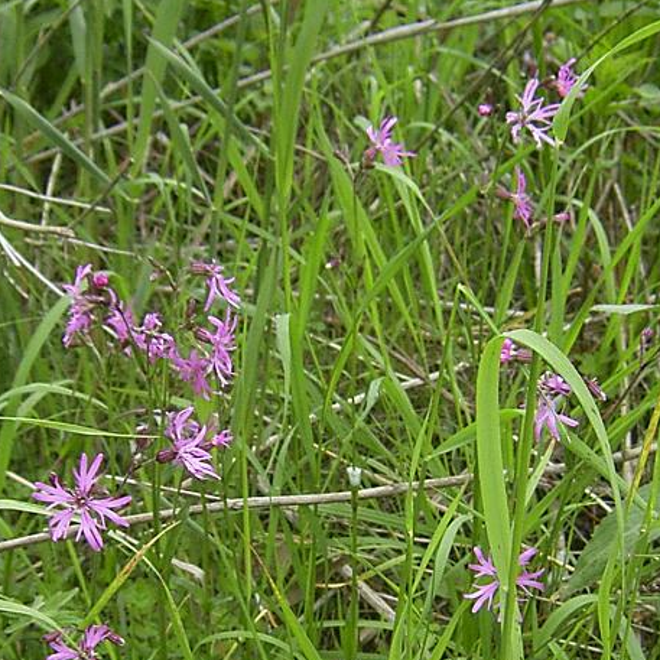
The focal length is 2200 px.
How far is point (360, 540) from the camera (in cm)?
125.2
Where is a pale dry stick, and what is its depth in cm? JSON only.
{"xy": [148, 517], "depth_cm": 111.4}
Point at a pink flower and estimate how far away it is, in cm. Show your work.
Position in the image: (81, 504)
Endpoints: (55, 475), (104, 548)
Apparent span = sqrt((104 - 55)**2 + (548 - 475)**2) = 88 px
Actual span ~ 4.2 cm
Distance from the camera = focal length * actual span / apparent span = 2200 * 4.2 / 88 = 105.0 cm
